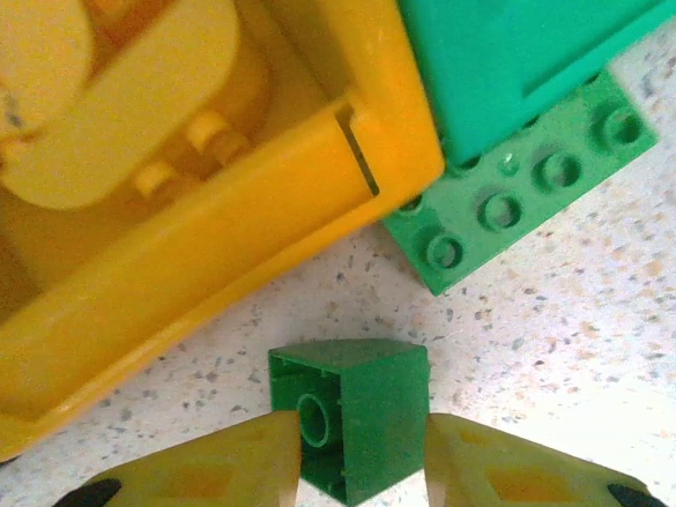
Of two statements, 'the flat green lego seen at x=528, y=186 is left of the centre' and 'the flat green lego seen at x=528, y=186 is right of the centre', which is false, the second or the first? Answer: The first.
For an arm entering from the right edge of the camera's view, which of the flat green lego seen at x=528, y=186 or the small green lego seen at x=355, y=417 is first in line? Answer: The flat green lego.
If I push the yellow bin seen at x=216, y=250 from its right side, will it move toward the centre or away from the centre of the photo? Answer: Away from the centre.
